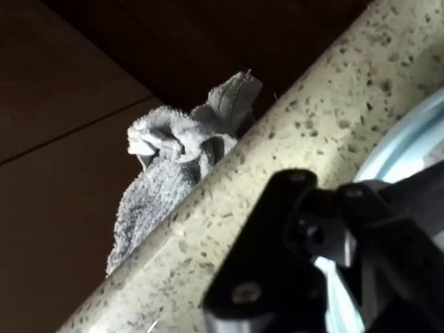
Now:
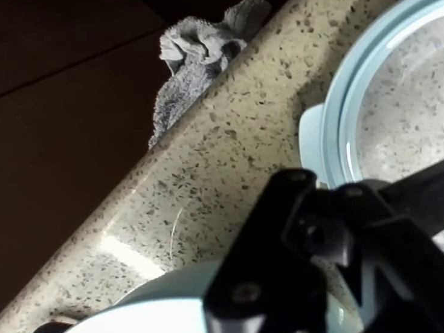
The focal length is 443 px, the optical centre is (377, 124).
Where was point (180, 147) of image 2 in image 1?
[139, 288]
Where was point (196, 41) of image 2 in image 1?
[170, 136]
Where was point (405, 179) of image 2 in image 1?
on the gripper
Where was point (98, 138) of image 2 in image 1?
[64, 229]
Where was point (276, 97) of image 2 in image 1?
hidden
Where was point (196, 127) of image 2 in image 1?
[160, 260]
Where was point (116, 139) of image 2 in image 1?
[85, 229]
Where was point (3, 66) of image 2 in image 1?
out of view
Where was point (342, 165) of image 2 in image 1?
hidden
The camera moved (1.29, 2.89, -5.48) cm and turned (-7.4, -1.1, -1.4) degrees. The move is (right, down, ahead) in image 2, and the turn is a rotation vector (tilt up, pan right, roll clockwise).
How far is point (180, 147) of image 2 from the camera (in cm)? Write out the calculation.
In image 1: (139, 288)
Lens distortion: small
Corrected for the turn = (139, 288) rotated by (7.4, 1.1, 1.4) degrees = (155, 219)
Disparity in y = 219 - 147 = 72 px
Pixels from centre = 219 - 124 = 95 px
Depth = (focal length · move down - pixels from centre · move ahead) / disparity = (443 · 2.89 - 95 · (-5.48)) / 72 = (1280.27 - (-520.6)) / 72 = 1800.87 / 72 = 25.0 cm
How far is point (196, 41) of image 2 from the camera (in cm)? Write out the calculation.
In image 1: (170, 136)
Lens distortion: small
Corrected for the turn = (170, 136) rotated by (7.4, 1.1, 1.4) degrees = (180, 74)
Disparity in y = 74 - 41 = 33 px
Pixels from centre = 74 - 124 = -50 px
Depth = (focal length · move down - pixels from centre · move ahead) / disparity = (443 · 2.89 - (-50) · (-5.48)) / 33 = (1280.27 - 274) / 33 = 1006.27 / 33 = 30.5 cm
